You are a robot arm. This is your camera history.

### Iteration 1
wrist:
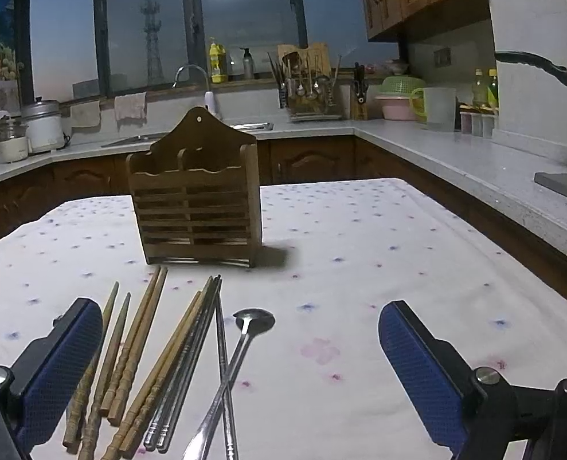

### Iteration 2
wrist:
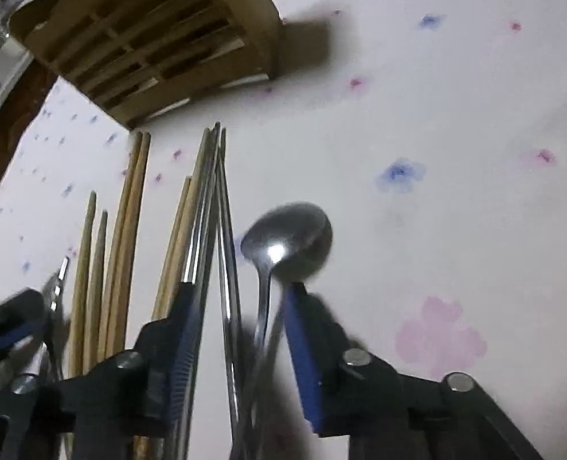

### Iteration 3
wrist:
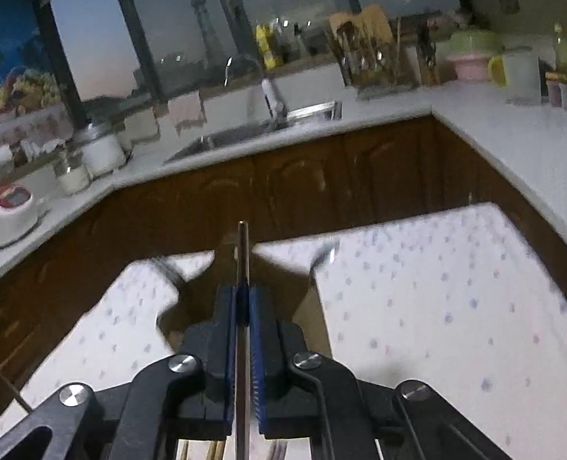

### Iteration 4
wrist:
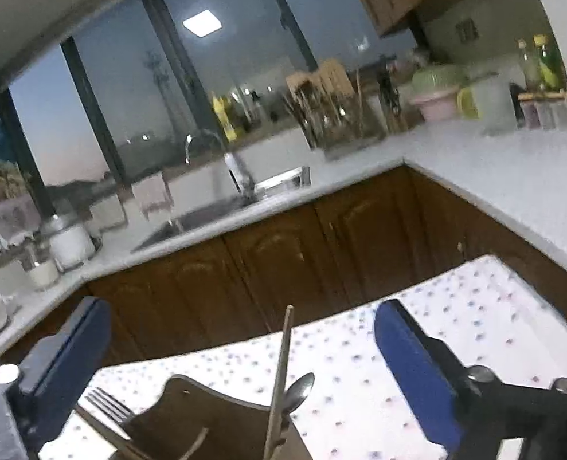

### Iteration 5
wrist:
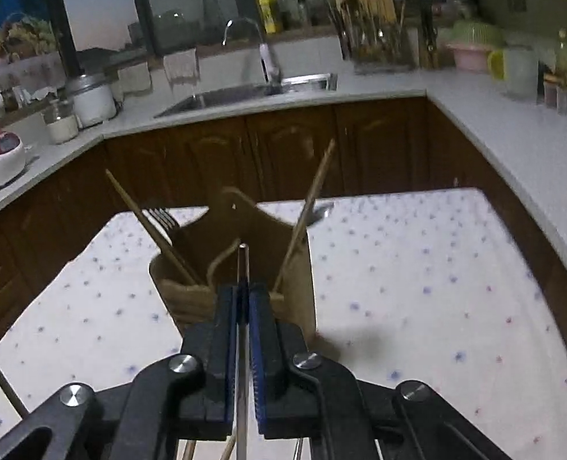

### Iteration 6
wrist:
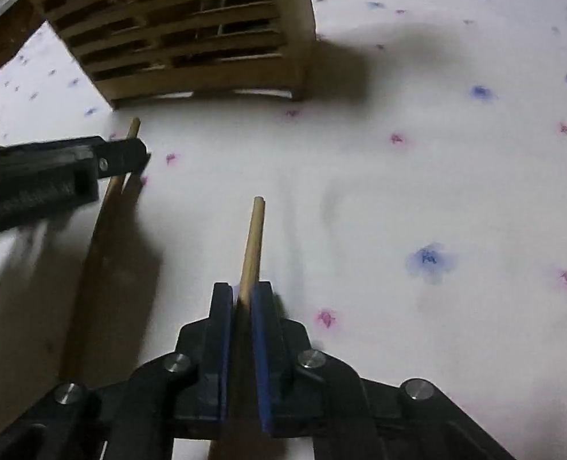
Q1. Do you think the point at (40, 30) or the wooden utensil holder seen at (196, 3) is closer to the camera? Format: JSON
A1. {"result": "wooden utensil holder seen at (196, 3)"}

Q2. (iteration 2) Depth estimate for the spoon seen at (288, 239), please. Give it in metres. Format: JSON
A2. {"result_m": 0.134}

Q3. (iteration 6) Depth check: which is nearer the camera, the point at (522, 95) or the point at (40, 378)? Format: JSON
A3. {"result": "point at (40, 378)"}

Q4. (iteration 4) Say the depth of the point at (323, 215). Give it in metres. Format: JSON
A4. {"result_m": 1.254}

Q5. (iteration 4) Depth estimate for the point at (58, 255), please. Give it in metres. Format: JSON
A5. {"result_m": 1.580}

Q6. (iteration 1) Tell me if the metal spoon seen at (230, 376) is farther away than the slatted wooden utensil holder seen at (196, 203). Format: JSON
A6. {"result": false}

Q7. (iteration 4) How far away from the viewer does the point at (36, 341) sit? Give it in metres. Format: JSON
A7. {"result_m": 1.045}

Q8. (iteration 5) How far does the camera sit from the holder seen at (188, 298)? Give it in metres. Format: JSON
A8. {"result_m": 0.337}

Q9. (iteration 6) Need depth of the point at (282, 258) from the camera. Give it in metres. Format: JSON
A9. {"result_m": 0.137}

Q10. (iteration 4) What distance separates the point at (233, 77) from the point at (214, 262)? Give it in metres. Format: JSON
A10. {"result_m": 1.071}

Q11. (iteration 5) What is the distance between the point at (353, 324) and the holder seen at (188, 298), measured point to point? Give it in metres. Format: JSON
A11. {"result_m": 0.194}

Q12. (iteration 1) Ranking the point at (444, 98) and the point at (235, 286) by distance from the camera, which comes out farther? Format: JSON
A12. {"result": "point at (444, 98)"}

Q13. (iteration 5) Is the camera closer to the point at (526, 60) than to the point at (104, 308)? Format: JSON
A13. {"result": false}

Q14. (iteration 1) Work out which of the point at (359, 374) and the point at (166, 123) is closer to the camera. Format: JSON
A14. {"result": "point at (359, 374)"}

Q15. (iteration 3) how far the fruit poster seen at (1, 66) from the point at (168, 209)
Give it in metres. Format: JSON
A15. {"result_m": 1.485}

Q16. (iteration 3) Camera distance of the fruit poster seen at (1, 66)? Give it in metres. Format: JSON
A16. {"result_m": 1.471}

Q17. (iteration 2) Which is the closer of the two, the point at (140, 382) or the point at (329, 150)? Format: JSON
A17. {"result": "point at (140, 382)"}

